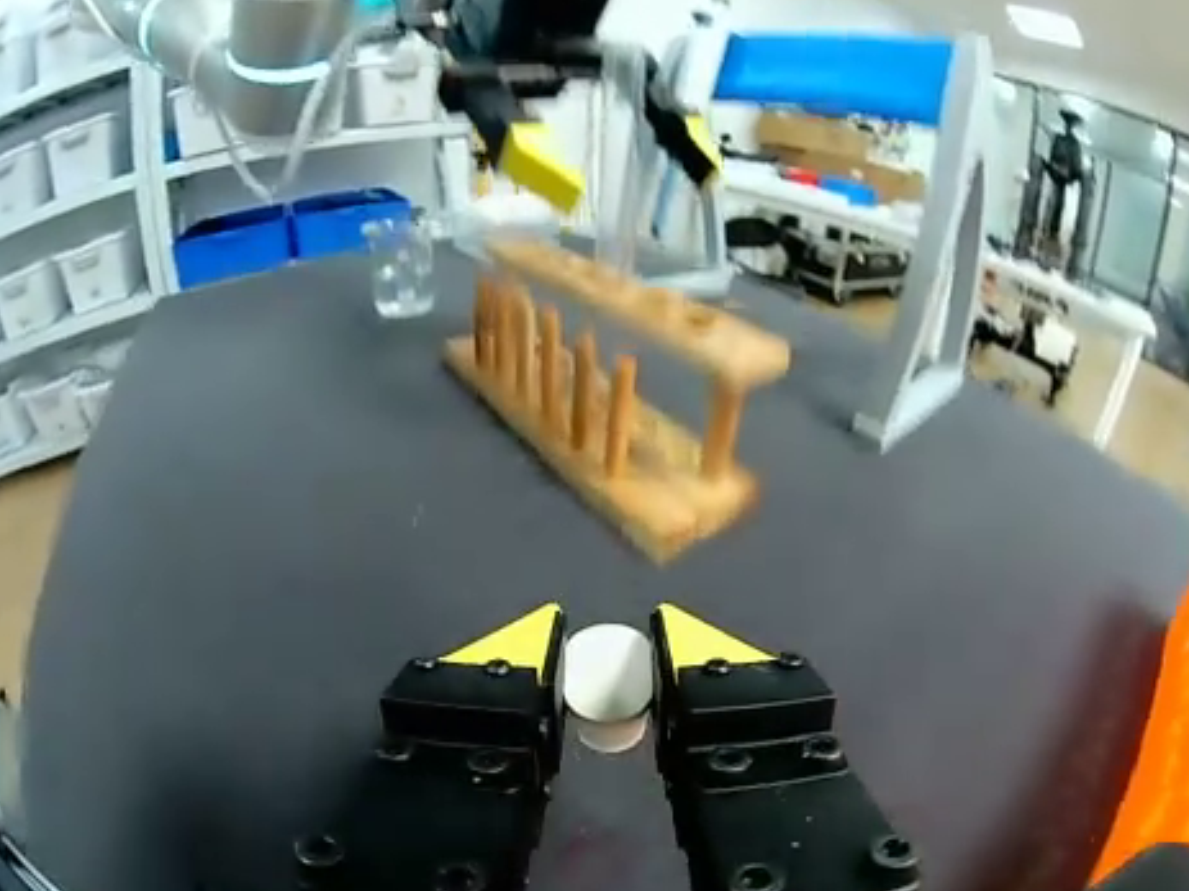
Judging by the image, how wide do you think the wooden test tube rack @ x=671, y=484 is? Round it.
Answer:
about 0.11 metres
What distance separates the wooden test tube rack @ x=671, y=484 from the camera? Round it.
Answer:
about 0.25 metres
